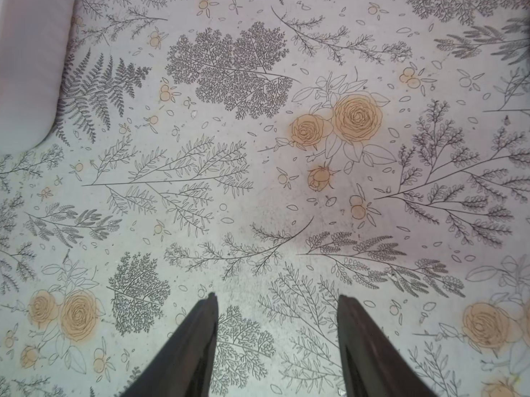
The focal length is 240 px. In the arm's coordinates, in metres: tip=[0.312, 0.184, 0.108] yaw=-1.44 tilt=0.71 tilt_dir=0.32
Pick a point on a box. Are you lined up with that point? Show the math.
Box: pixel (28, 59)
Where the gripper would land, going straight down: (294, 278)
Offset right in the picture ≈ -0.231 m
Offset up in the picture ≈ 0.169 m
Picture right, in the arm's axes = (cos(yaw), sin(yaw)) = (cos(-1.44), sin(-1.44)) = (0.130, -0.991)
Picture up, in the arm's axes = (-sin(yaw), cos(yaw)) = (0.991, 0.130)
Move = offset right × picture right + offset up × picture up = -0.231 × (0.130, -0.991) + 0.169 × (0.991, 0.130) = (0.137, 0.251) m
Goal = tip + move = (0.312, 0.184) + (0.137, 0.251) = (0.449, 0.435) m
Length of the move = √(0.137² + 0.251²) = 0.286 m
Lined up (within 0.02 m)? 0.286 ≥ 0.02, so no
